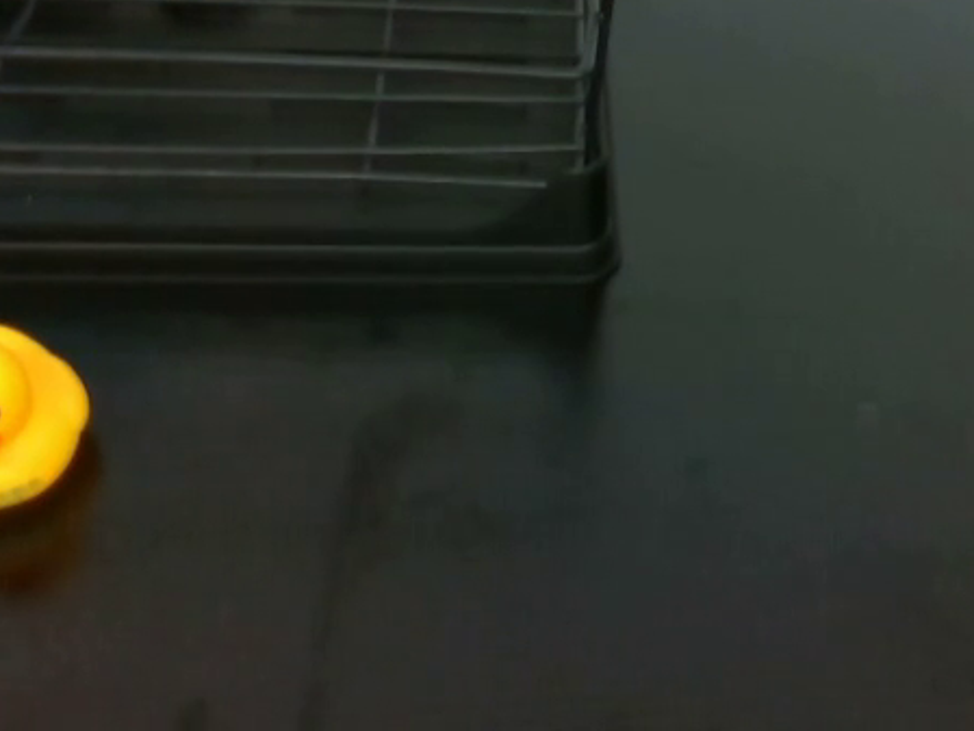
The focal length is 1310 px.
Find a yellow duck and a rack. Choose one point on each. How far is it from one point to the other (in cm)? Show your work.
Yellow duck: at (24, 404), depth ≈ 34.4 cm
Rack: at (298, 48), depth ≈ 50.9 cm
Offset across the image ≈ 12.0 cm
Depth offset = 50.9 - 34.4 = 16.5 cm
Total distance = √(offset across the image² + depth offset²) = √(12.0² + 16.5²) = 20.4 cm
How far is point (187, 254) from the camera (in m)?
0.418
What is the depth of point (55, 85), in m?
0.475
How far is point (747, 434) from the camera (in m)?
0.389
